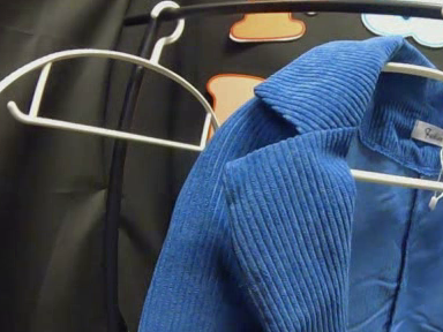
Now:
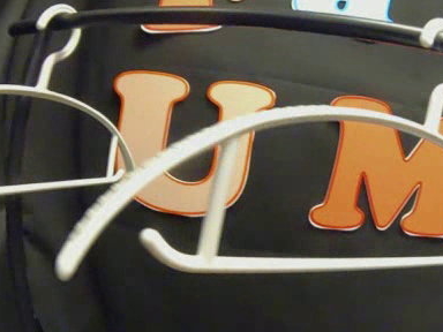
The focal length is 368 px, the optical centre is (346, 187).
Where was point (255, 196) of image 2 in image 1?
hidden
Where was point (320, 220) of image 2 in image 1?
hidden
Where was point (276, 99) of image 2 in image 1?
hidden
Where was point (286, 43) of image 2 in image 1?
hidden
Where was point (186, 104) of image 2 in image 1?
hidden
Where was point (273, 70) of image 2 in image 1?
hidden
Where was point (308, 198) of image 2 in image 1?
hidden
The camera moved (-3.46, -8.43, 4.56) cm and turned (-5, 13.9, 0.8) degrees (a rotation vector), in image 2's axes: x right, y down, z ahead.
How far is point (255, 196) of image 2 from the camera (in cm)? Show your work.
Same point in image 1: hidden, so can't triangulate
Depth by eye ~ 75.0 cm
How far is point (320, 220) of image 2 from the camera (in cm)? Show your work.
Same point in image 1: hidden, so can't triangulate
Depth by eye ~ 78.4 cm
